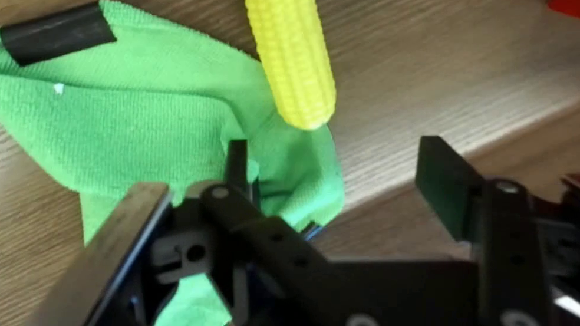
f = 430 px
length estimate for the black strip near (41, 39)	5.3 centimetres
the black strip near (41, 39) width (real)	2.1 centimetres
